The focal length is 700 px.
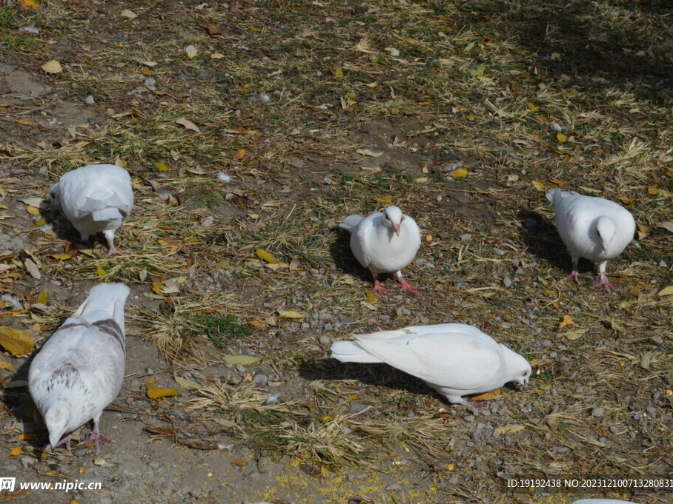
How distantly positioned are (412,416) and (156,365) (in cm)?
152

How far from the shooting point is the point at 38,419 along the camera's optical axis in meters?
3.57

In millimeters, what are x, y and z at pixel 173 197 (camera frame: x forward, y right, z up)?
(5409, -1264, 424)

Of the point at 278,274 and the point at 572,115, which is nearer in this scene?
the point at 278,274

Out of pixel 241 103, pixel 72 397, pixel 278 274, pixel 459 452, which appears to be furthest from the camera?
pixel 241 103

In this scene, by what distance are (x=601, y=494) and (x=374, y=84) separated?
14.9 ft

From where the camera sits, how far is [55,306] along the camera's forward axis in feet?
14.1

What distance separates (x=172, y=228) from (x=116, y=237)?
407 mm

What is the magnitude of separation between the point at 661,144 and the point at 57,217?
5.47 meters

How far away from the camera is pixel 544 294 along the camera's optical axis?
16.9ft

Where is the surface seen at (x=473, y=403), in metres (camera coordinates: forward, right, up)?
(4.18, 0.82, -0.90)

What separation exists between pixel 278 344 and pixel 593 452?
195 centimetres

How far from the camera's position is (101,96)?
246 inches

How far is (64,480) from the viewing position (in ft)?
10.9

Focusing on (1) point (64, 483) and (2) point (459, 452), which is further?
(2) point (459, 452)

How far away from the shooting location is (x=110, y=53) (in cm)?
677

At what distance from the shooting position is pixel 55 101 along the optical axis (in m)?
6.08

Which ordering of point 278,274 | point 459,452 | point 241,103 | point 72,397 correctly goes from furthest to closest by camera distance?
point 241,103, point 278,274, point 459,452, point 72,397

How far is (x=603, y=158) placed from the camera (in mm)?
6476

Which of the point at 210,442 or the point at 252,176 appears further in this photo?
the point at 252,176

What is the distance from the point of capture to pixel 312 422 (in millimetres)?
3856

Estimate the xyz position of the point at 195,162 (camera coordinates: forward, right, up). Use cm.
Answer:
(579, -117, 74)

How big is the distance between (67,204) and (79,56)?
2.76 metres
